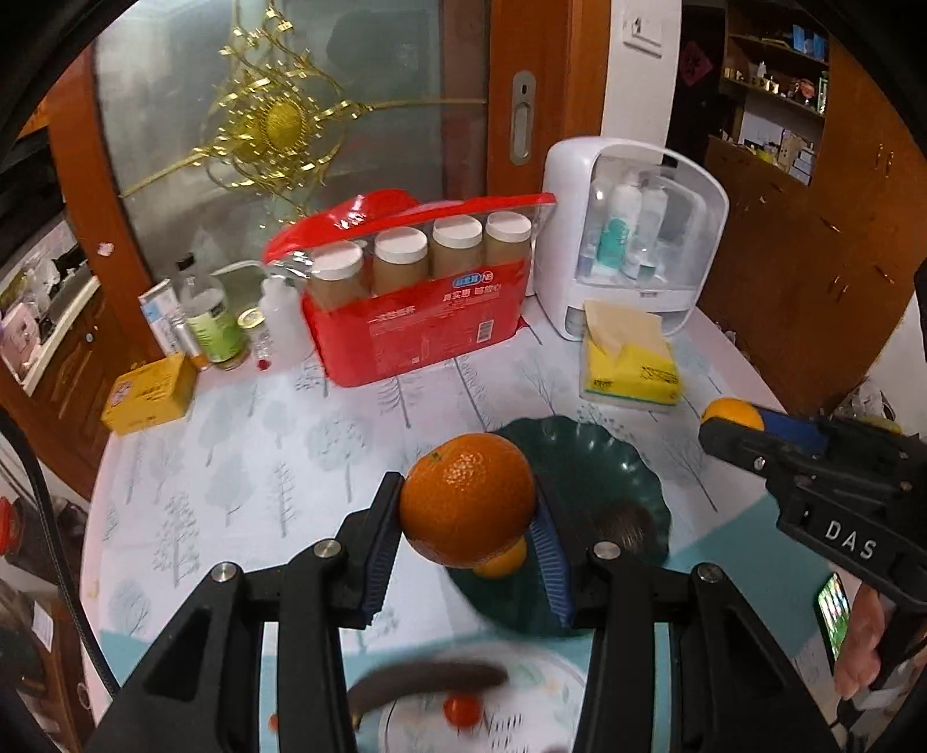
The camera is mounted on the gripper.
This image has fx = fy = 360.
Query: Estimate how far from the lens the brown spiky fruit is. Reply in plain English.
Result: The brown spiky fruit lies at roughly 279 millimetres from the camera.
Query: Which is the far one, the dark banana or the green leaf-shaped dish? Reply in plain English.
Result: Out of the dark banana and the green leaf-shaped dish, the one further from the camera is the green leaf-shaped dish.
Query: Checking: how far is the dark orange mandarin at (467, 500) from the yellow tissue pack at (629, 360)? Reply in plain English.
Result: The estimated distance from the yellow tissue pack to the dark orange mandarin is 380 millimetres.
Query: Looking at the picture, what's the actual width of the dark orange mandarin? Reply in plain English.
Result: The span of the dark orange mandarin from edge to edge is 42 millimetres.
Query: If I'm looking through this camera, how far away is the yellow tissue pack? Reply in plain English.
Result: The distance between the lens and the yellow tissue pack is 407 millimetres.
